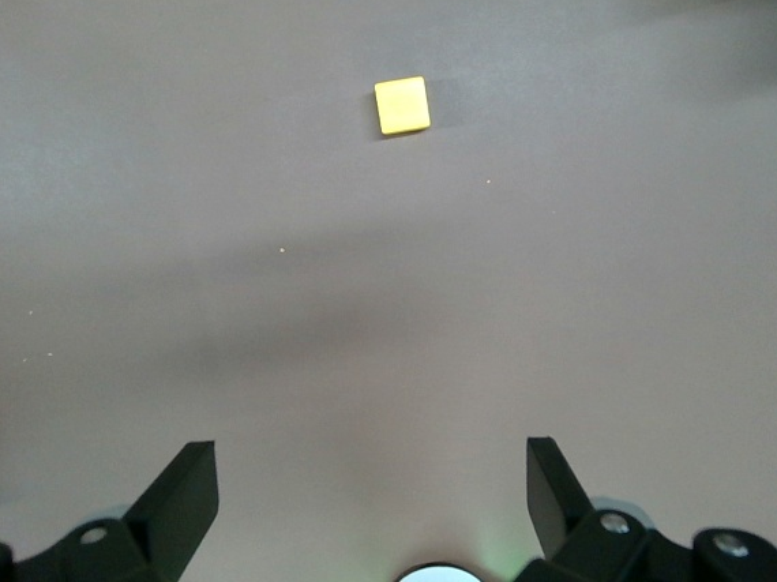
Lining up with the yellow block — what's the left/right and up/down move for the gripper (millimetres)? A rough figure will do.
Right by 9 millimeters and up by 174 millimeters.
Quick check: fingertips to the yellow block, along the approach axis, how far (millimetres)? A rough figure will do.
Approximately 386 millimeters.
